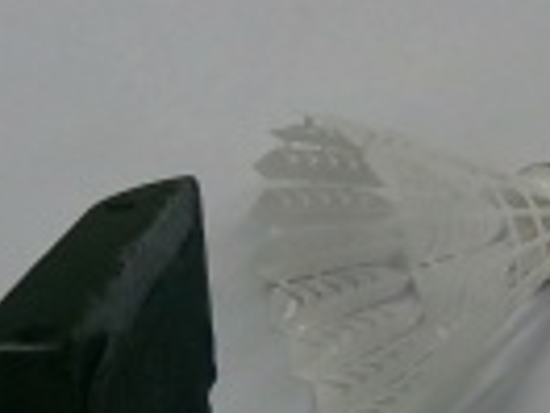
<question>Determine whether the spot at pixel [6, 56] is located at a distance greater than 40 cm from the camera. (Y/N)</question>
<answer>N</answer>
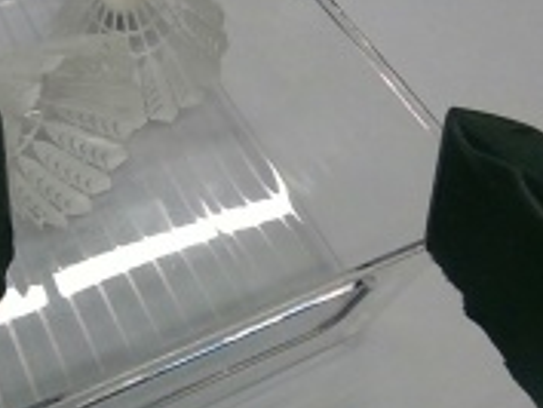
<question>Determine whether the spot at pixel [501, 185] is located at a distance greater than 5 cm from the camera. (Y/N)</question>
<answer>Y</answer>
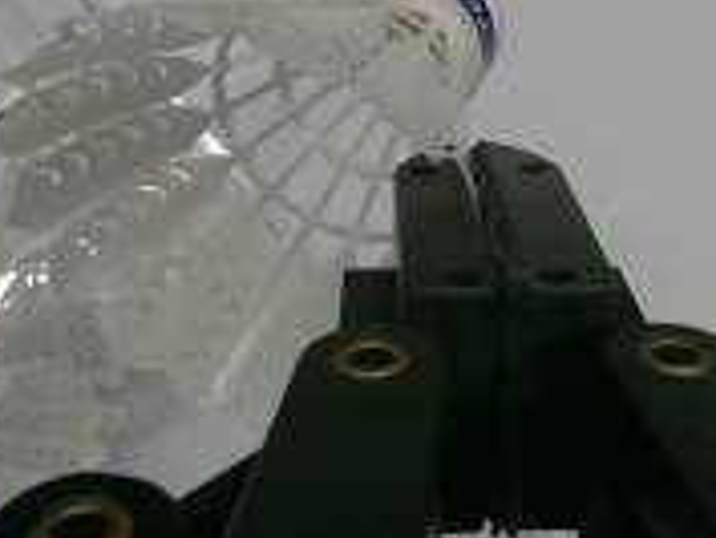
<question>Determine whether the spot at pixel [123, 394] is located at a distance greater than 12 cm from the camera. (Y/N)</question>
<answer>Y</answer>
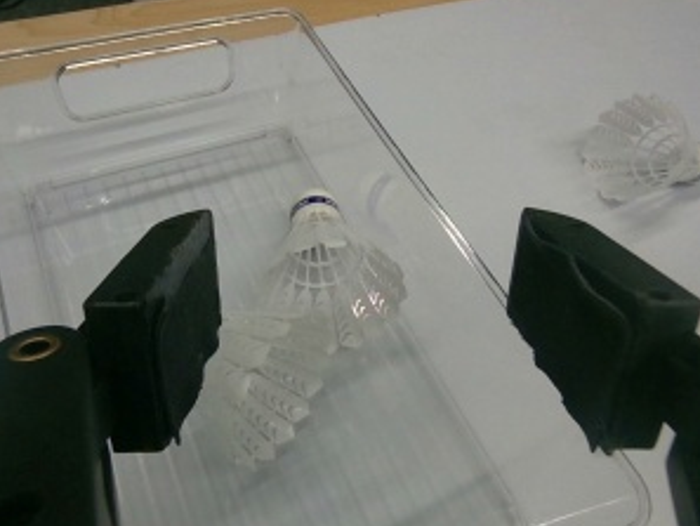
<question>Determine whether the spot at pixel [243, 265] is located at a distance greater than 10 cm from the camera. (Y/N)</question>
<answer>Y</answer>
